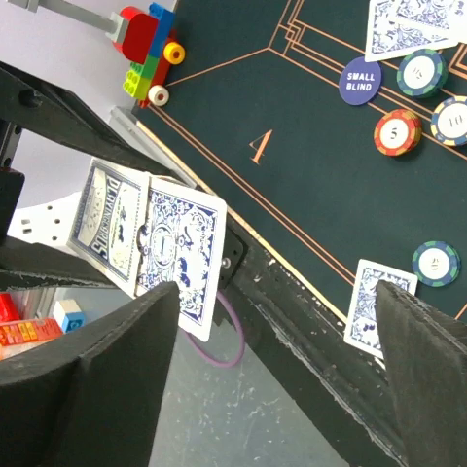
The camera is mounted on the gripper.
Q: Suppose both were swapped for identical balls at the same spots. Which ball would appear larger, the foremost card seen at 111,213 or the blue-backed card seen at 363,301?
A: the foremost card
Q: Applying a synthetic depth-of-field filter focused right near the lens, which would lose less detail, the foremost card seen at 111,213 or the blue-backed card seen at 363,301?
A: the foremost card
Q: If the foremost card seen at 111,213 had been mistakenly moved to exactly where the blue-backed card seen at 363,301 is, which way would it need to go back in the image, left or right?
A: left
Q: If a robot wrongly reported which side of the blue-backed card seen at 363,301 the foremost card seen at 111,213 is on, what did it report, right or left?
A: right
